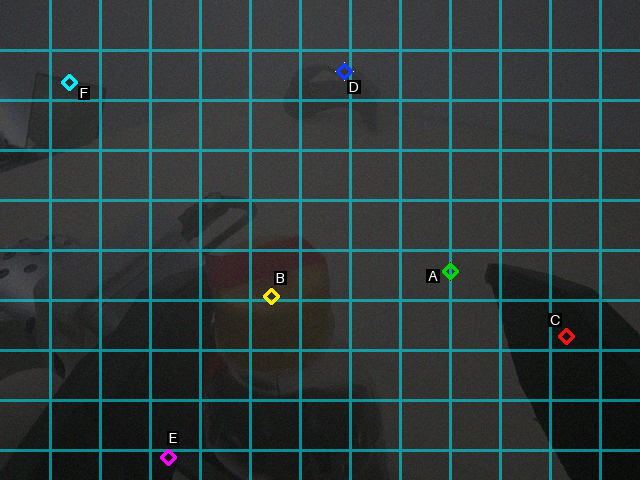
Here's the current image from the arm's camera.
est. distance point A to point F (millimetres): 898
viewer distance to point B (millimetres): 89
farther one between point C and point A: point A
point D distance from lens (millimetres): 594
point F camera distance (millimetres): 845
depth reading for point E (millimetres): 69
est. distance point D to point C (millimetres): 587
